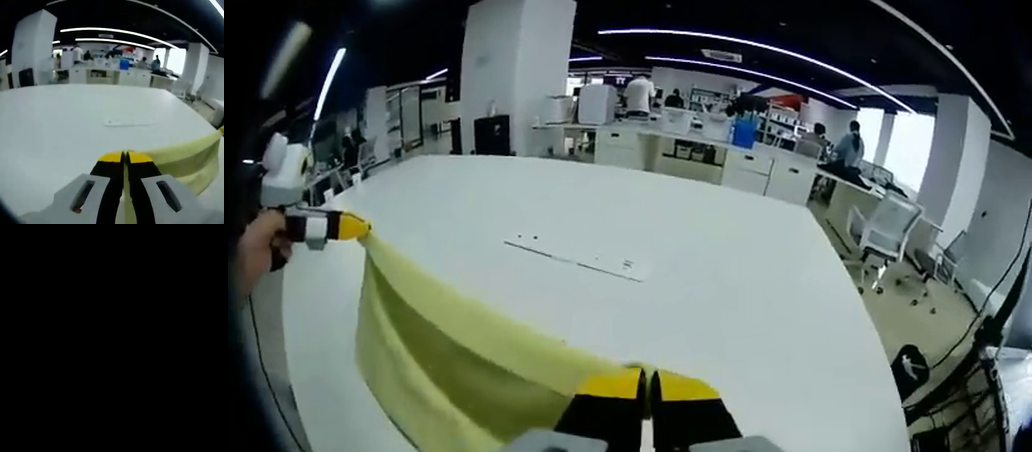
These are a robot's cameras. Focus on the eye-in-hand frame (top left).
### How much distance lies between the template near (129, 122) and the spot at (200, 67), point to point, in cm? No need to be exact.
About 448 cm, straight-line.

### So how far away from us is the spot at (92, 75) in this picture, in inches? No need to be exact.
I'd estimate 176 in.

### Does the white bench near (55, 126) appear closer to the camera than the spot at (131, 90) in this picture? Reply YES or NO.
YES.

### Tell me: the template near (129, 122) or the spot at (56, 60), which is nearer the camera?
The template near (129, 122).

